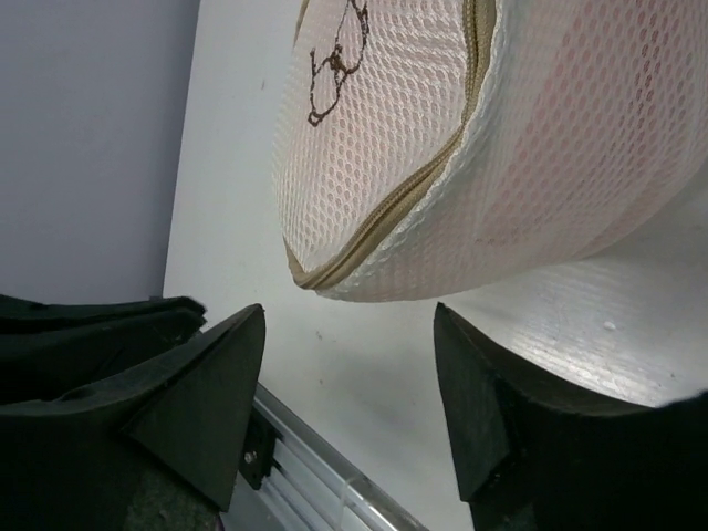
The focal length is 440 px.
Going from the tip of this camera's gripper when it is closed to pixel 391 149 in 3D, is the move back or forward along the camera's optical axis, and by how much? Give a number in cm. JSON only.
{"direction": "back", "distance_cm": 2.2}

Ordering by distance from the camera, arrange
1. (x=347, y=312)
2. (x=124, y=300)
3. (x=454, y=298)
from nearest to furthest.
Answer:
(x=454, y=298), (x=347, y=312), (x=124, y=300)

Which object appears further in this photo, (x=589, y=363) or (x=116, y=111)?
(x=116, y=111)

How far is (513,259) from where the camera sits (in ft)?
0.460

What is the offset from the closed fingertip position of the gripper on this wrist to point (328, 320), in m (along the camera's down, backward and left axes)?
(0.031, -0.229, 0.025)

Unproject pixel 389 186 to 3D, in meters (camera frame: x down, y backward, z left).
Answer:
(-0.022, -0.124, -0.008)

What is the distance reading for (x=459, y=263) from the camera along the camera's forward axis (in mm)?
131

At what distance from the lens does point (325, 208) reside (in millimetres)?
154

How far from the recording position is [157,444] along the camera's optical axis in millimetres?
75

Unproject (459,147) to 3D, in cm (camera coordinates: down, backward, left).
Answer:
(-2.7, -10.1, -2.3)

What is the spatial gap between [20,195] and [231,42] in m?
0.342

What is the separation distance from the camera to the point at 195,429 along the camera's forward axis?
0.092 m

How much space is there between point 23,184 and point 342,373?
51.1cm

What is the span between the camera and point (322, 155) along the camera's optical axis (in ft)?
0.532

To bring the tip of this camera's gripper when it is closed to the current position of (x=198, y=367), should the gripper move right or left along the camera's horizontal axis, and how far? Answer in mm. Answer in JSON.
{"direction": "left", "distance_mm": 30}

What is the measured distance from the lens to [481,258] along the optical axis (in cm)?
13.2

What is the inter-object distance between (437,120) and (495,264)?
5.2cm

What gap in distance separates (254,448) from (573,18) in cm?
44.2

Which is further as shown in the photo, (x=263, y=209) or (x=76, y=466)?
(x=263, y=209)

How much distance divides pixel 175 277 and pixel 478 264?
0.596 meters

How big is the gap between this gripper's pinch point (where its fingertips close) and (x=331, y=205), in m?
0.039

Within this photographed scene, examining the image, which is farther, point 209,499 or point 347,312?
point 347,312

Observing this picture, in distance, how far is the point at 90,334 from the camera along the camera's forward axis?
0.194 m

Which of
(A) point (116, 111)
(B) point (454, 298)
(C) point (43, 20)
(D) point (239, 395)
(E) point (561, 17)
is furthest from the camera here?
(A) point (116, 111)

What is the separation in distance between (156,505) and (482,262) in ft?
0.339

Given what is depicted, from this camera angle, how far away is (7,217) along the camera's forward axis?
22.04 inches

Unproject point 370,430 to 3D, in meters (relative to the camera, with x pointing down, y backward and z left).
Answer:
(0.130, -0.336, -0.006)
